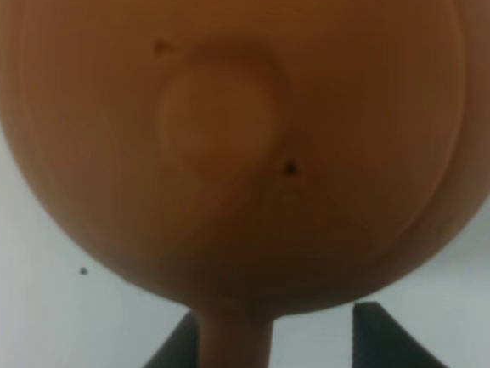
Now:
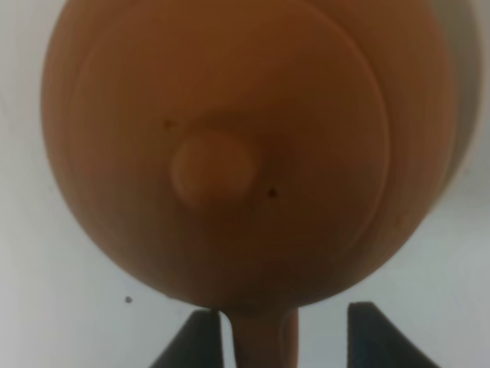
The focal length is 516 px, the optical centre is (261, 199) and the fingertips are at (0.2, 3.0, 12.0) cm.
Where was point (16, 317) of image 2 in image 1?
out of view
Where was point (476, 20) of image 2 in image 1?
out of view
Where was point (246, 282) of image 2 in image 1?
[237, 278]
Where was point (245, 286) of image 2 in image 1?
[235, 283]
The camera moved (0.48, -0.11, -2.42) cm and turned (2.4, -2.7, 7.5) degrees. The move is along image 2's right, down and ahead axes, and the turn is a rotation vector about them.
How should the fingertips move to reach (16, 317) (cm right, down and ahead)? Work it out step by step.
In image 1: out of view, so can't triangulate
Estimated depth ≈ 19.9 cm
Right of the camera ≈ -9.3 cm
Down from the camera ≈ 4.5 cm
From the fingertips = (right, down, depth) − fingertips = (-9.3, 4.5, 19.9) − (0.2, 3.0, 12.0) = (-9.5, 1.5, 7.9) cm
Would the fingertips close on that exact spot? no
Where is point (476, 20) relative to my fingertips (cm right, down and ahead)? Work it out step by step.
In image 1: out of view, so can't triangulate
Estimated depth ≈ 13.4 cm
Right of the camera = (x − centre x) × depth ÷ focal length = (476 − 261) × 13.4 ÷ 516 = 5.6 cm
Down from the camera = (y − centre y) × depth ÷ focal length = (20 − 199) × 13.4 ÷ 516 = -4.6 cm
From the fingertips = (right, down, depth) − fingertips = (5.6, -4.6, 13.4) − (0.2, 3.0, 12.0) = (5.4, -7.6, 1.4) cm
Would the fingertips close on that exact spot? no
